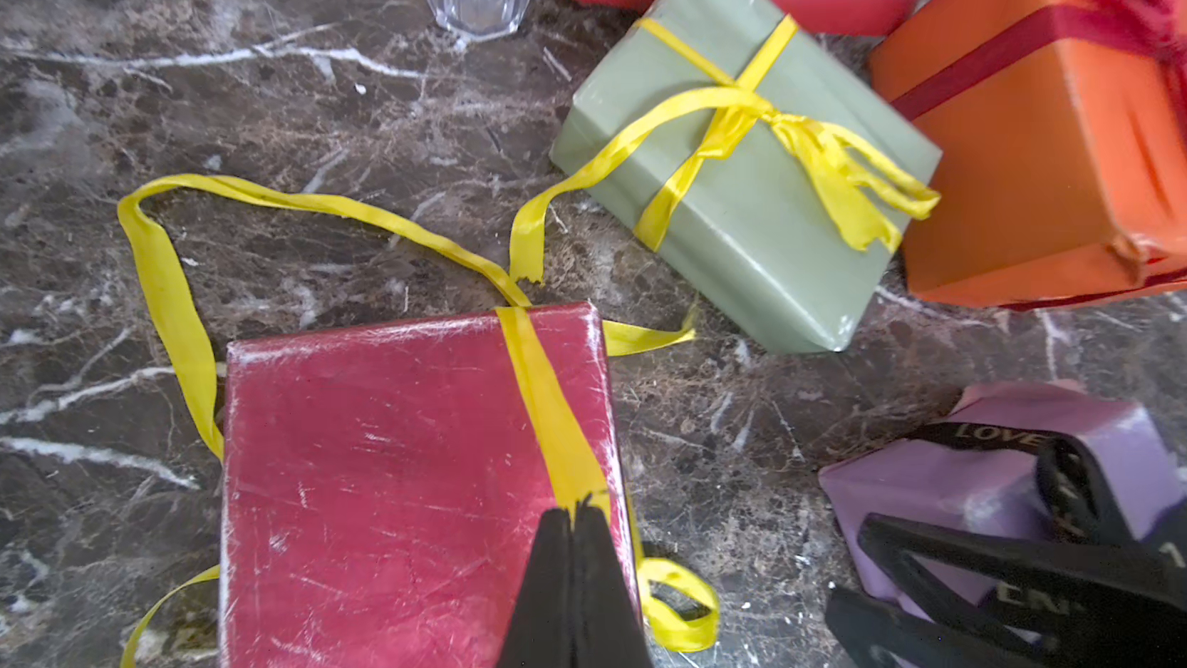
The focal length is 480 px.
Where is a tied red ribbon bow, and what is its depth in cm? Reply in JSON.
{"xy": [1133, 20], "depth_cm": 24.3}
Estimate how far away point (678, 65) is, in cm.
24.0
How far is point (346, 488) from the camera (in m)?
0.155
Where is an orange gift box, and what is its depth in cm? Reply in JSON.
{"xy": [1071, 70], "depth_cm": 23.4}
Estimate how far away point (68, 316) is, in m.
0.218
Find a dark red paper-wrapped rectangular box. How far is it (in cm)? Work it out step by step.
Location: (387, 486)
Opposite edges: (225, 502), (553, 502)
Apparent size = 553 - 225 = 328 px
Real size ~ 10.3 cm
Depth = focal length * real size / apparent size = 480 * 10.3 / 328 = 15.1 cm
